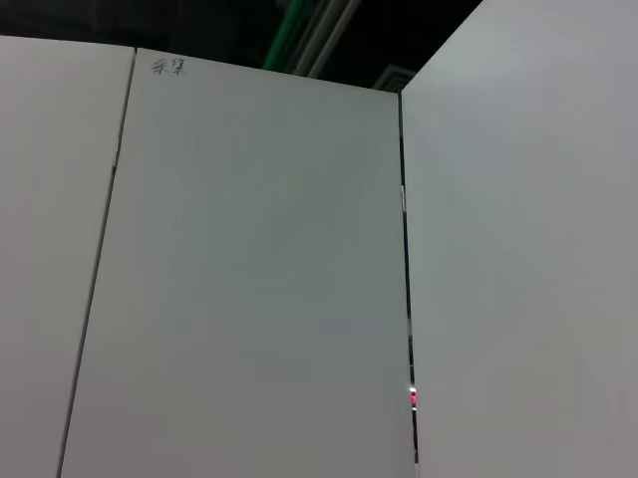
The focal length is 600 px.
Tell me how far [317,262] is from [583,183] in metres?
0.342

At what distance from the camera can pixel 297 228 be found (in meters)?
0.777

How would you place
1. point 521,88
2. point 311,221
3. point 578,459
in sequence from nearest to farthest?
point 578,459
point 521,88
point 311,221

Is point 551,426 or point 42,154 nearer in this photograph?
point 551,426

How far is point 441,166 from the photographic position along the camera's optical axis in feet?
2.543

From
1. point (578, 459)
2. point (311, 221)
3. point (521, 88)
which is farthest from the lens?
point (311, 221)

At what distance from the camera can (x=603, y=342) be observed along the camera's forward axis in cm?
49.5

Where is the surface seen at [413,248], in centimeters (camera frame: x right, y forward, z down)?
(11.9, 81.9, 1.1)

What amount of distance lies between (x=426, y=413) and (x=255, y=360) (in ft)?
0.711

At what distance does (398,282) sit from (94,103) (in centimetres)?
45.1

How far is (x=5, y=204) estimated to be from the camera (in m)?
0.698

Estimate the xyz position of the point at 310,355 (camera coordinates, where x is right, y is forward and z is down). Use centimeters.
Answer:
(-1.8, 71.4, 13.6)

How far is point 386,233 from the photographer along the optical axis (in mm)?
806

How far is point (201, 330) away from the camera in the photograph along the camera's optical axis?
69.6 cm

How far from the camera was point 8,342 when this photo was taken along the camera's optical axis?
2.114 ft

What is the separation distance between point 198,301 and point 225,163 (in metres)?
0.190

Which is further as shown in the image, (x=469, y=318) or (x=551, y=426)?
(x=469, y=318)

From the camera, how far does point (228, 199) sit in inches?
30.30

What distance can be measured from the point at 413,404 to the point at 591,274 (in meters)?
0.298

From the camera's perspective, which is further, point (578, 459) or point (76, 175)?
point (76, 175)

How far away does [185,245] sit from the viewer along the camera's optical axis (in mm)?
732

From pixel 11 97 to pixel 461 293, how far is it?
59.4 centimetres

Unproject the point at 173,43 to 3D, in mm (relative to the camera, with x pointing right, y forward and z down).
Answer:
(-598, 2401, -779)
